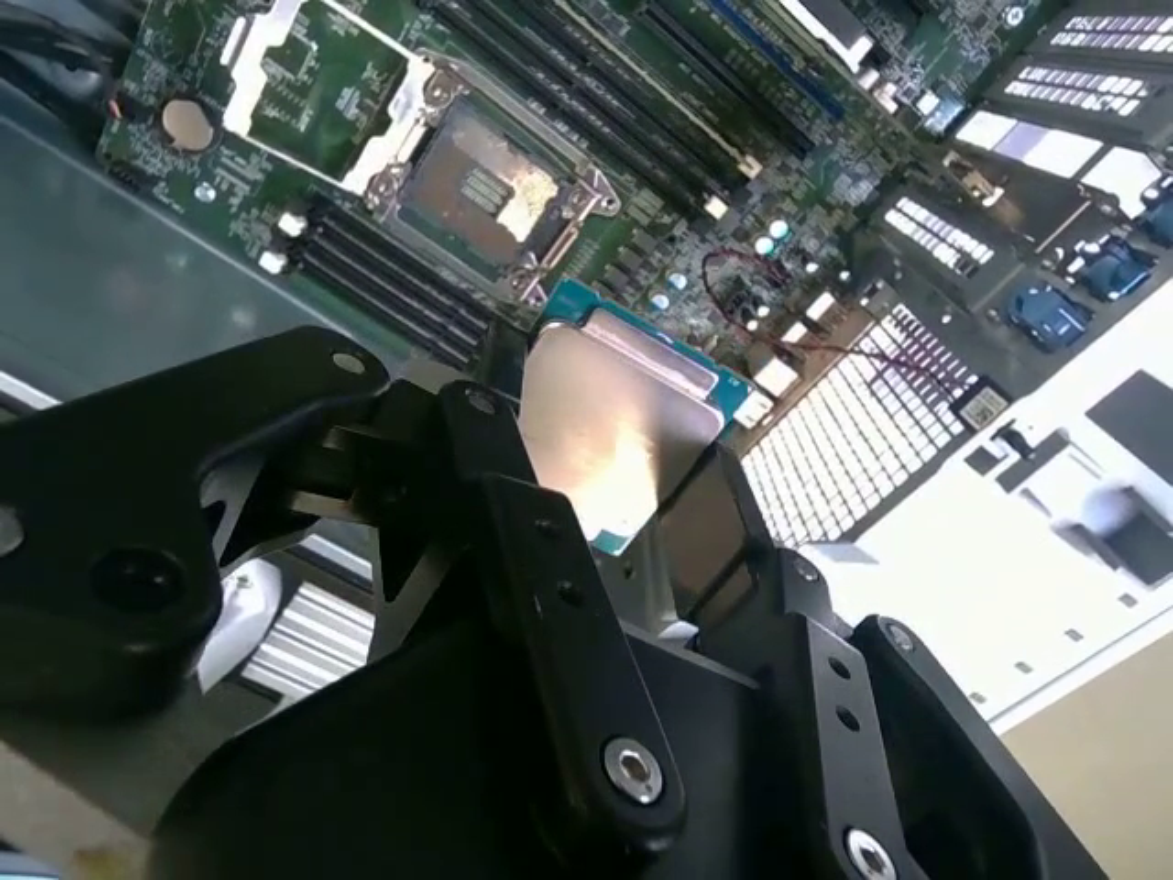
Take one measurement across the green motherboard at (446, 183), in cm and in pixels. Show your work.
Real size ≈ 33.1 cm
Opposite edges: (129, 183), (887, 183)
Size in pixels = 887 - 129 = 758 px
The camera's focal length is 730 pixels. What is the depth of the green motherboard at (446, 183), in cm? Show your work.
Distance from the camera = focal length · real size / size in pixels = 730 · 33.1 / 758 = 31.9 cm
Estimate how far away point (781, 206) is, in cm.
31.8
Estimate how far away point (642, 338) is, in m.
0.14
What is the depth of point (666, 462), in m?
0.15
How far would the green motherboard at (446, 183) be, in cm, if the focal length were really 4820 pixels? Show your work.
Distance from the camera = focal length · real size / size in pixels = 4820 · 33.1 / 758 = 210.5 cm
